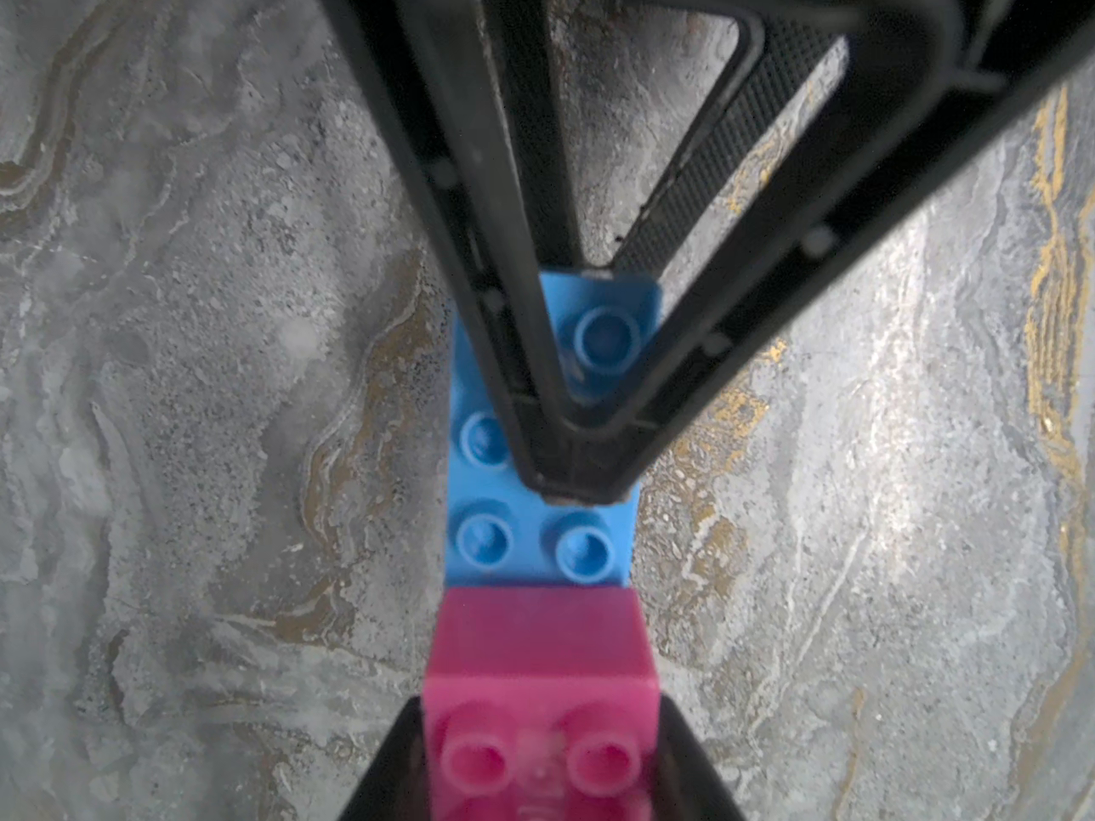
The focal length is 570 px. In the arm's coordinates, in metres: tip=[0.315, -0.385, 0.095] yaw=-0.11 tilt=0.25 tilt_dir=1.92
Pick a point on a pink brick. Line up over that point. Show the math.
Pink brick: pixel (541, 770)
Spot straight below the gripper: (546, 730)
Gap right in the image ≈ 0.001 m
Gap up in the image ≈ 0.007 m (measured in the arm's xy plane; from this camera angle, the point appears below the landing spot)
Image right, in the arm's axes = (cos(yaw), sin(yaw)) = (cos(-0.11), sin(-0.11)) = (0.994, -0.110)
Image up, in the arm's axes = (-sin(yaw), cos(yaw)) = (0.110, 0.994)
Move = gap right * image right + gap up * image up = 0.001 * (0.994, -0.110) + 0.007 * (0.110, 0.994) = (0.002, 0.007) m
New position = tip + move = (0.315, -0.385) + (0.002, 0.007) = (0.317, -0.378) m
Distance to move = sqrt(0.002^2 + 0.007^2) = 0.007 m
Already lined up (within 0.02 m)? 0.007 < 0.02, so yes
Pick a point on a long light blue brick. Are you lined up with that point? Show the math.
Long light blue brick: pixel (541, 532)
Spot straight below the gripper: (546, 730)
Gap right in the image ≈ -0.001 m
Gap up in the image ≈ 0.031 m
Image right, in the arm's axes = (cos(yaw), sin(yaw)) = (cos(-0.11), sin(-0.11)) = (0.994, -0.110)
Image up, in the arm's axes = (-sin(yaw), cos(yaw)) = (0.110, 0.994)
Move = gap right * image right + gap up * image up = -0.001 * (0.994, -0.110) + 0.031 * (0.110, 0.994) = (0.002, 0.031) m
New position = tip + move = (0.315, -0.385) + (0.002, 0.031) = (0.317, -0.354) m
Distance to move = sqrt(0.002^2 + 0.031^2) = 0.031 m
Lined up (within 0.02 m)? 0.031 >= 0.02, so no
